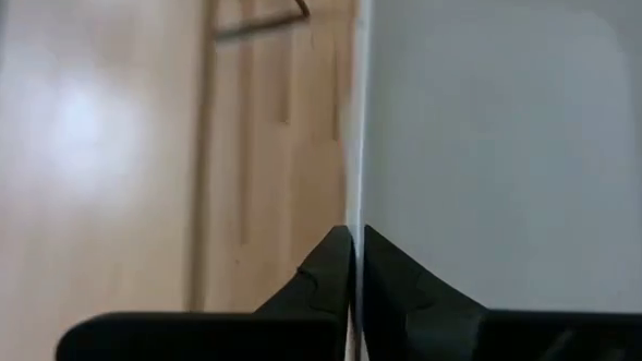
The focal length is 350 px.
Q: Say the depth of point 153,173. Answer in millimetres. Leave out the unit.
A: 385
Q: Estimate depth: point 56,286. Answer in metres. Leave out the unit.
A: 0.419
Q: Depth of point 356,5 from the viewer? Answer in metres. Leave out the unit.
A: 0.318
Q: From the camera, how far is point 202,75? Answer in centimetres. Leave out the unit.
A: 37.7
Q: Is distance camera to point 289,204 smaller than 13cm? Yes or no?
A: No.
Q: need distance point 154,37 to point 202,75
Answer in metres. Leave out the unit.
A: 0.095
